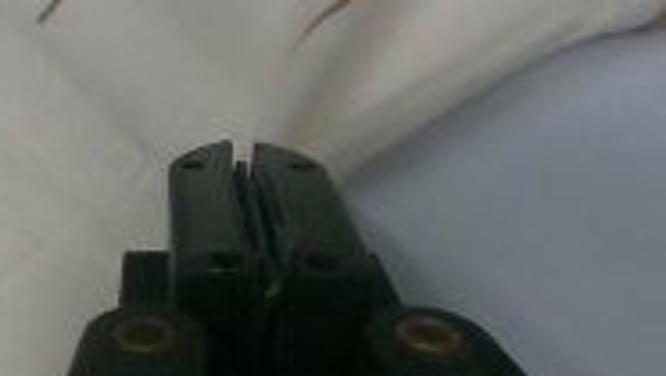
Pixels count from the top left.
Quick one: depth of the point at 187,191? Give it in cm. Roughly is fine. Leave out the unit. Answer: 9
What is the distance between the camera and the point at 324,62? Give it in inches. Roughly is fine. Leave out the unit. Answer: 4
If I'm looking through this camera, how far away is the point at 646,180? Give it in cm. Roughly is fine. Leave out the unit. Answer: 13
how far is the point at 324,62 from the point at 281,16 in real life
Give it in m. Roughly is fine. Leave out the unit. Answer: 0.01
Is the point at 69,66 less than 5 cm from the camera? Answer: no
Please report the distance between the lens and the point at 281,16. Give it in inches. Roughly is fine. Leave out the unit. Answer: 4
